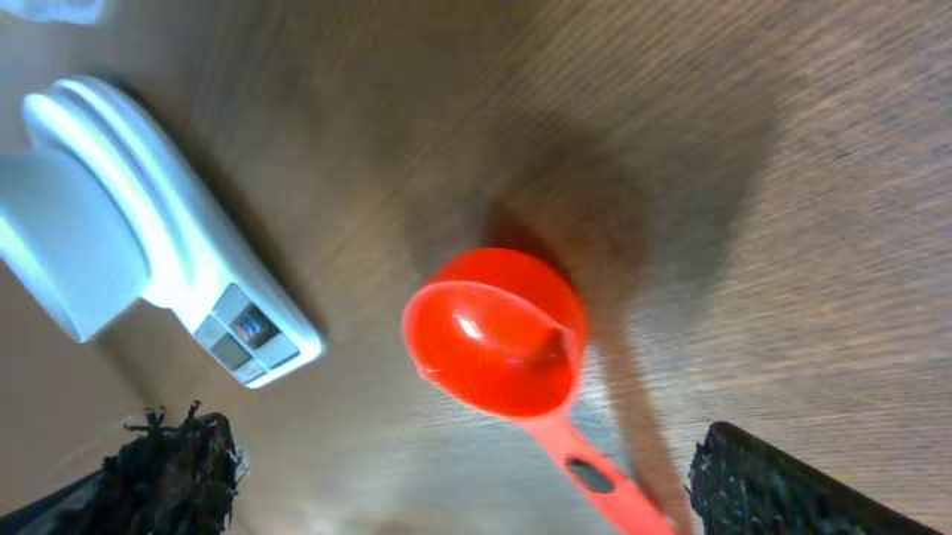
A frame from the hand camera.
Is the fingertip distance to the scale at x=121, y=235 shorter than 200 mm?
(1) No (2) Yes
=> (1) No
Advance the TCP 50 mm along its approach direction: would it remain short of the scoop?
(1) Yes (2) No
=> (1) Yes
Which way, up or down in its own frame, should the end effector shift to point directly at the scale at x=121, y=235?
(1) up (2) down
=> (2) down
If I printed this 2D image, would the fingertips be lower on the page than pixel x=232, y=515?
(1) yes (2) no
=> (2) no
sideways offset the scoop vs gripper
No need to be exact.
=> 8 mm right
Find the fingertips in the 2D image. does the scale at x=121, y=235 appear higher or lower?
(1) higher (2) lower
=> (1) higher
